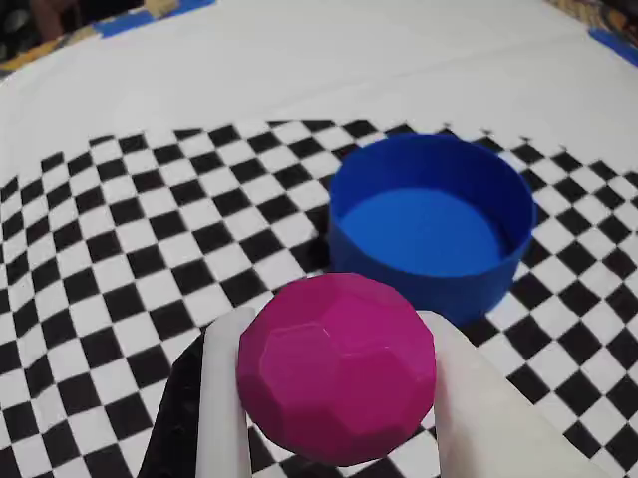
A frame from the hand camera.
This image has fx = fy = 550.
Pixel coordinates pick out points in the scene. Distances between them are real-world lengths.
A straight line from the point at (449,224) to the point at (455,130) would be 89 millimetres long.
The real-world distance between the point at (54,47) and the point at (216,108) is approximately 252 millimetres.
Seen from the camera, the point at (216,108) lies at a depth of 365 millimetres.
The distance from the camera to the point at (561,204) comes out to 310 millimetres.
The point at (370,372) appears at a camera distance of 86 millimetres.
The distance from the camera to the point at (264,103) is 371 millimetres.
Judging by eye, the point at (54,47) is 446 millimetres from the camera.
